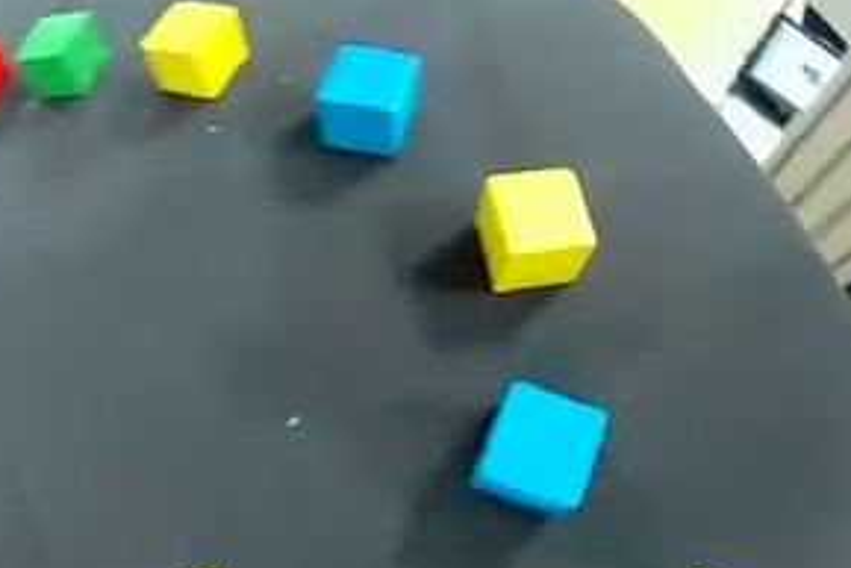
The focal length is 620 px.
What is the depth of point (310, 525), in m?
0.192
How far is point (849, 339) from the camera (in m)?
0.225
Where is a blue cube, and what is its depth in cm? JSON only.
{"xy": [543, 445], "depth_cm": 17.3}
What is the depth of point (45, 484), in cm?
18.9
